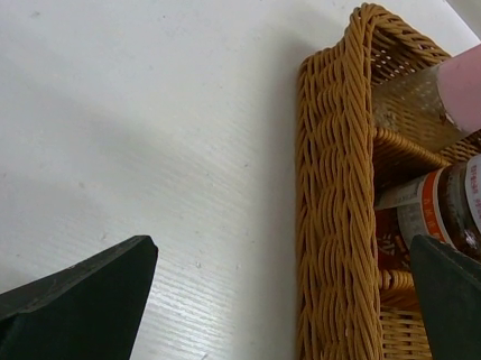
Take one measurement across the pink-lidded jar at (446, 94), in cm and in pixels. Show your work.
Real size ≈ 4.7 cm
Opposite edges: (435, 66), (463, 137)
Size in pixels = √((463 - 435)² + (137 - 66)²) = 76 px
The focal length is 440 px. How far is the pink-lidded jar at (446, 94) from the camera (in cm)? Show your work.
Depth = focal length · real size / size in pixels = 440 · 4.7 / 76 = 27.2 cm
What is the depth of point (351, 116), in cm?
24.3
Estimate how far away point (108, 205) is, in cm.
20.4
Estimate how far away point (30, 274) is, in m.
0.18
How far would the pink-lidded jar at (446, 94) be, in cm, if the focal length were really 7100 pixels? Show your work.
Depth = focal length · real size / size in pixels = 7100 · 4.7 / 76 = 439.1 cm
